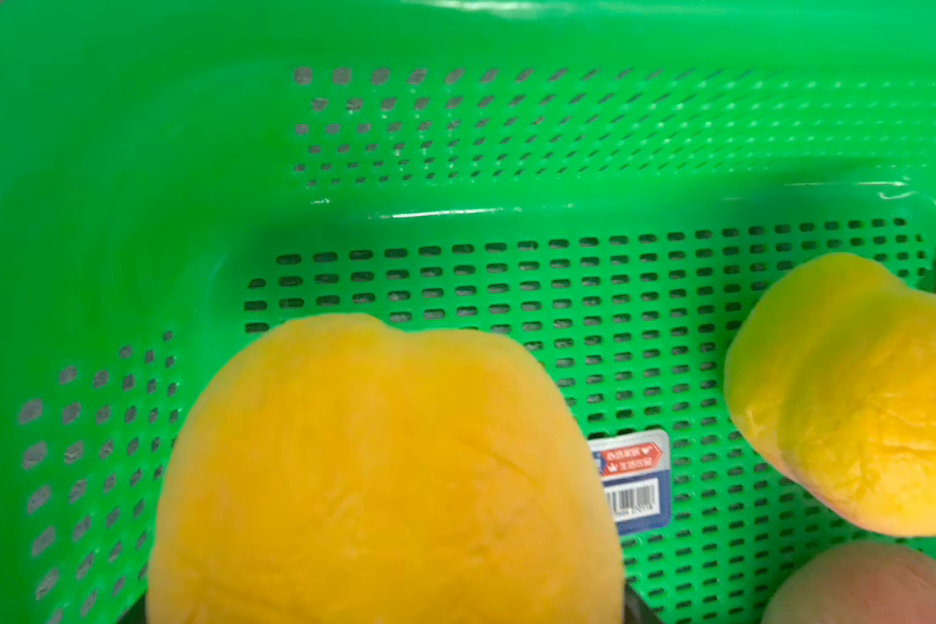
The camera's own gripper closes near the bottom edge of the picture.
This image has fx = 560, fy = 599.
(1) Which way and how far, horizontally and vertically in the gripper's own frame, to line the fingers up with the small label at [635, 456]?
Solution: 4 inches right / 2 inches down
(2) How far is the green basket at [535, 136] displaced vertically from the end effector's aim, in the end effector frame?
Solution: 2 inches up
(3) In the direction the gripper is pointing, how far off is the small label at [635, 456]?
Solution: approx. 4 inches
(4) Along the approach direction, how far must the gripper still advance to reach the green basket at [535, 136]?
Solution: approx. 3 inches
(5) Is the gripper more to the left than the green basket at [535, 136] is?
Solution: yes
